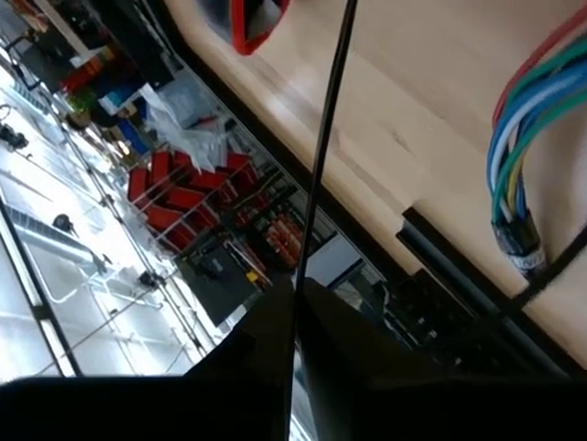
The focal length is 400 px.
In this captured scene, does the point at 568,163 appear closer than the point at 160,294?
Yes

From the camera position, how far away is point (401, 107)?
21.9 cm

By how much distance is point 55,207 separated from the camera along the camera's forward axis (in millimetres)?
4133

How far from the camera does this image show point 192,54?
551 millimetres

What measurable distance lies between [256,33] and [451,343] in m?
0.275

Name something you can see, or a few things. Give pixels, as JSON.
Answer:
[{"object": "ziptie", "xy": [327, 135]}]

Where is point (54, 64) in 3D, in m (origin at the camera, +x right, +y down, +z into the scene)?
(-1.868, -1.219, 2.929)

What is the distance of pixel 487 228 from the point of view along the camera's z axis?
231mm

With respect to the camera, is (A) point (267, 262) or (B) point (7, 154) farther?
(B) point (7, 154)

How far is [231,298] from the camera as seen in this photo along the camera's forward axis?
9.683 feet

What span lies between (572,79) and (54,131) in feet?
18.617

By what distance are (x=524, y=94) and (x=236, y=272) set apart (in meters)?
2.908

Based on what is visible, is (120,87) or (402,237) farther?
(120,87)

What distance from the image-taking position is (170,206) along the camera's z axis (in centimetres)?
404.9

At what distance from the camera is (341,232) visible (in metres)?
0.436

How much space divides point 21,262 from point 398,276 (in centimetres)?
319.8

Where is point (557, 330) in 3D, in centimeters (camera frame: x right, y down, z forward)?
(15.3, 6.4, 24.3)

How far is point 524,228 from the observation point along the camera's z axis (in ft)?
0.584
